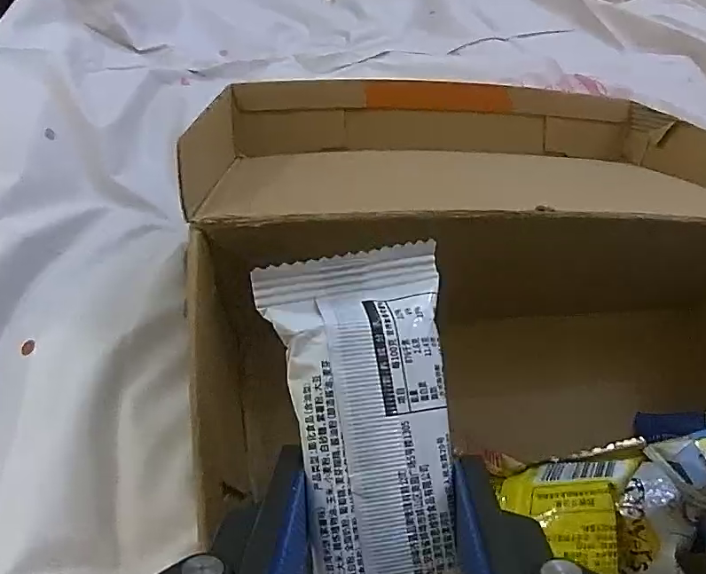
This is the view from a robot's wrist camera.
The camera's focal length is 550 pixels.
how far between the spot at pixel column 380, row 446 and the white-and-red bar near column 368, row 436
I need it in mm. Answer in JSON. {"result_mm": 3}
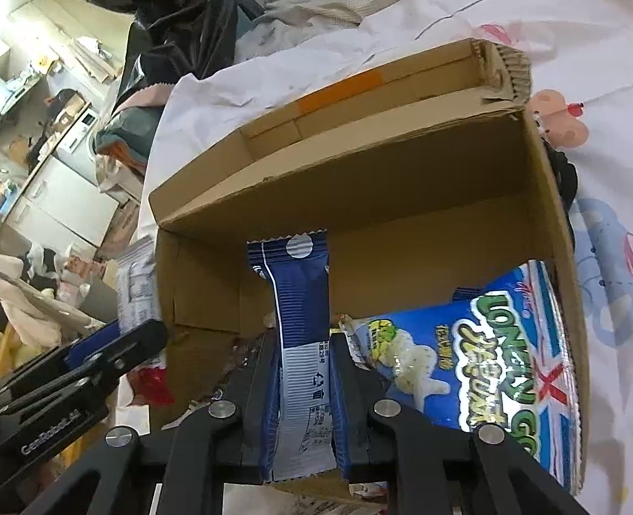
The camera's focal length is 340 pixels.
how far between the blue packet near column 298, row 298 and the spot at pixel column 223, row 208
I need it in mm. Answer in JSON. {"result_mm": 152}
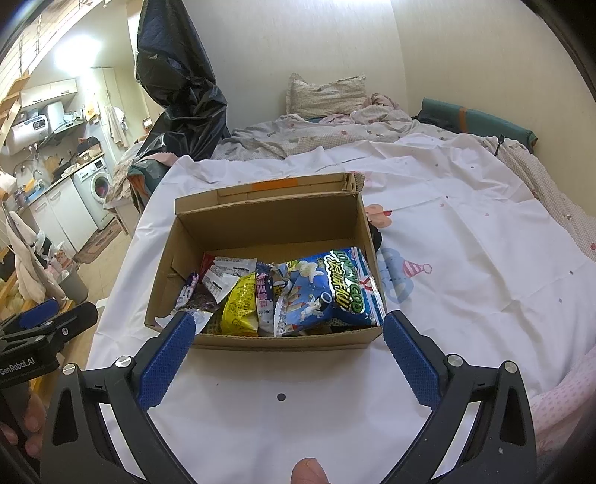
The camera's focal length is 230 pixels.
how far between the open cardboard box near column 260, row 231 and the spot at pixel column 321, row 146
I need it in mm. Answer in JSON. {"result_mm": 664}
